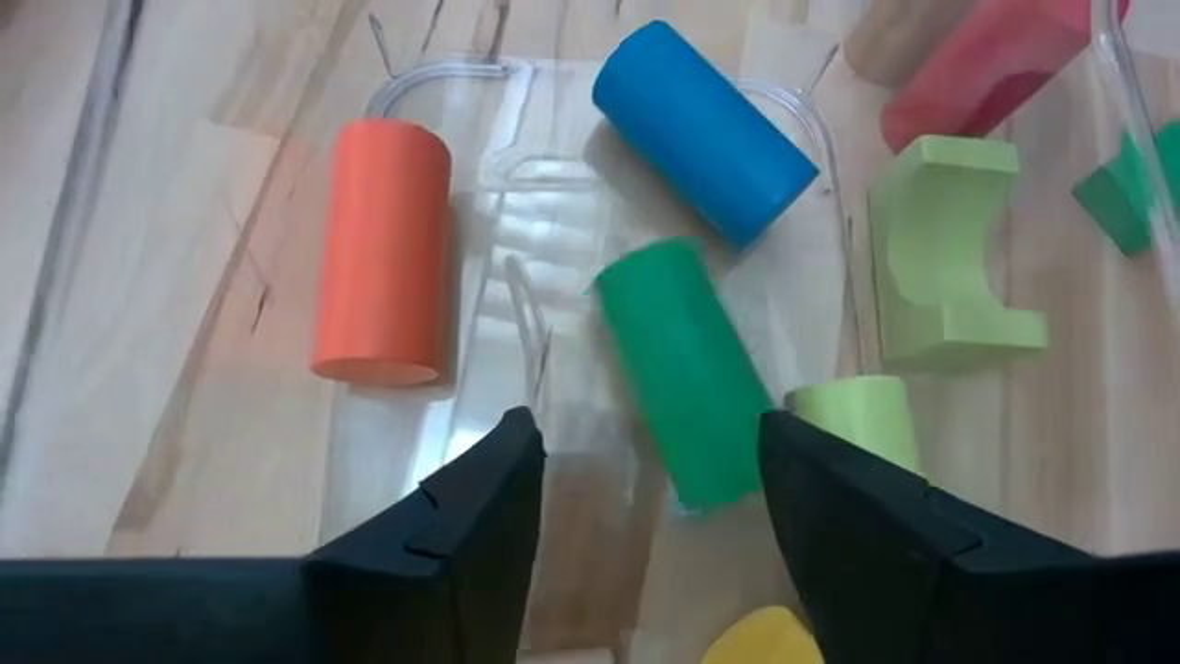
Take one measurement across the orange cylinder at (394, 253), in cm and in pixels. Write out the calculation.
Real span ≈ 3.0 cm
Opposite edges: (323, 251), (452, 255)
Apparent span = sqrt((452 - 323)^2 + (255 - 251)^2) = 129 px
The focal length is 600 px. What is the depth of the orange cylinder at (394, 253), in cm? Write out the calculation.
Distance from the camera = focal length * real span / apparent span = 600 * 3.0 / 129 = 14.0 cm
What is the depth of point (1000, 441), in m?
0.176
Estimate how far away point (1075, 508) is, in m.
0.173
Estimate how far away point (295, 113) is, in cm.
18.0
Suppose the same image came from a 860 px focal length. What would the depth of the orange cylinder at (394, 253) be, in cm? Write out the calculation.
Distance from the camera = focal length * real span / apparent span = 860 * 3.0 / 129 = 20.0 cm
